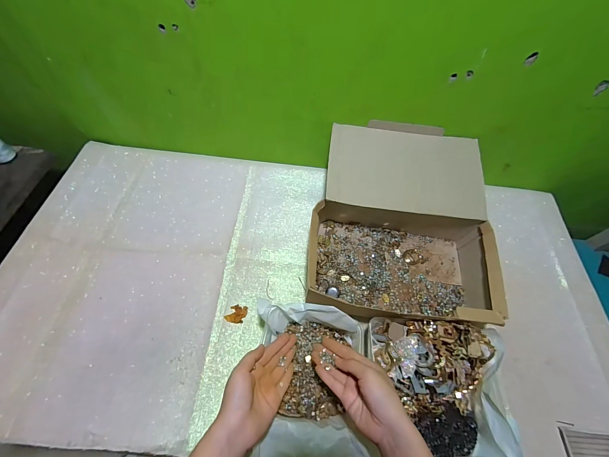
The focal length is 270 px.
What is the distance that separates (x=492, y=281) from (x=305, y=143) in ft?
1.518

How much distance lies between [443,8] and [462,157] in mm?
261

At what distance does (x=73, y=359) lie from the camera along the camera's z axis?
460 millimetres

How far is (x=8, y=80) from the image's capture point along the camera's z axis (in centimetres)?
57.3

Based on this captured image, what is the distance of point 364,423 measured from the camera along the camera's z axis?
0.319 metres

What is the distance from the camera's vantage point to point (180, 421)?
42.6 cm

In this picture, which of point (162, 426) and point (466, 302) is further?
point (466, 302)

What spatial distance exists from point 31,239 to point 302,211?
1.822 feet

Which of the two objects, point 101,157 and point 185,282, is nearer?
point 185,282

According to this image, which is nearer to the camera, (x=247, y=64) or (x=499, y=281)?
(x=499, y=281)

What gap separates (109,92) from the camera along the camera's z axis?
583 mm

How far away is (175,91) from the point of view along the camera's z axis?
0.562 meters

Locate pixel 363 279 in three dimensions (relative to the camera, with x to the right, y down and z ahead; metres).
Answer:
(0.120, 0.104, 0.551)

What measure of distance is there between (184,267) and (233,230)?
12.5cm

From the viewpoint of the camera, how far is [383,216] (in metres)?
0.582

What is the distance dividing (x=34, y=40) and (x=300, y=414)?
790 mm

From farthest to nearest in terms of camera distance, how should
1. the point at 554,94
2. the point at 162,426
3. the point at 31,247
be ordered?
1. the point at 31,247
2. the point at 554,94
3. the point at 162,426

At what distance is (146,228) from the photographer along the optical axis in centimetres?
58.8

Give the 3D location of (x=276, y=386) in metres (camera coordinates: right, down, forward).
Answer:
(-0.038, 0.217, 0.372)

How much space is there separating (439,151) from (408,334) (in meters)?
0.367

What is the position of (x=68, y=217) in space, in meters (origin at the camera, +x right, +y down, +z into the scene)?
(-0.501, -0.022, 0.576)

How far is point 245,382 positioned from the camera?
13.06 inches

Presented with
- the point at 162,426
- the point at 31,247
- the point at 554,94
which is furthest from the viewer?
the point at 31,247
